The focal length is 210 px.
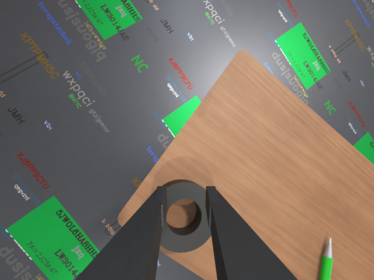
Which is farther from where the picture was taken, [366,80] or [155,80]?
[366,80]

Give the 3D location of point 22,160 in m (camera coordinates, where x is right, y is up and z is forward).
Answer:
(-0.138, -0.017, 0.179)

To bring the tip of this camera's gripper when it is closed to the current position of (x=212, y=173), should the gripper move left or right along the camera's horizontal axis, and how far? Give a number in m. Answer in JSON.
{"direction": "right", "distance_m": 0.027}

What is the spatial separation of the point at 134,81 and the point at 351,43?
27.0 cm

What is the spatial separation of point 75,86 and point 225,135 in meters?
0.150

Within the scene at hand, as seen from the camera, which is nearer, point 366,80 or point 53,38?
point 53,38

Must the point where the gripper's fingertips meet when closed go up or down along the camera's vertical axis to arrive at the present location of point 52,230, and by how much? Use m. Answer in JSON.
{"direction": "down", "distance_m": 0.038}

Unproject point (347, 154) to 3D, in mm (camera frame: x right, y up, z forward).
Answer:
(192, -17, 256)

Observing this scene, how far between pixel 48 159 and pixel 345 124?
322 mm

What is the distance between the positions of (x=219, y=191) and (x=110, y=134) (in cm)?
12.0

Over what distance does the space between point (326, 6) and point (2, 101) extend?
1.173 ft

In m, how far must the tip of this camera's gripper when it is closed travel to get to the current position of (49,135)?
0.131

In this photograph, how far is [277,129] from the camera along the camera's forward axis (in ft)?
0.774

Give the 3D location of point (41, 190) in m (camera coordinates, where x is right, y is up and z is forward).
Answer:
(-0.123, -0.043, 0.181)

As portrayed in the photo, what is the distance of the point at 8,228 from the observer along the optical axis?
0.572 ft

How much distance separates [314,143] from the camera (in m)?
0.246

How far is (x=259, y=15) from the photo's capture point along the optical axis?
0.238 meters

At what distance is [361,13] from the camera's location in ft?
0.892

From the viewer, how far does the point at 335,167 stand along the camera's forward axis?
25.1 cm

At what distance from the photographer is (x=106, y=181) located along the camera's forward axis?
193 millimetres

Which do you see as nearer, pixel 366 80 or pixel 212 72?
pixel 212 72

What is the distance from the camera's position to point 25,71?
7.19 inches

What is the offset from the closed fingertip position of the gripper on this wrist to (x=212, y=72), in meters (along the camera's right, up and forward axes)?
(0.028, 0.110, 0.074)

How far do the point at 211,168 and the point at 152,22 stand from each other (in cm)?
15.7

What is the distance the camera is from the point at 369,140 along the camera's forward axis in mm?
265
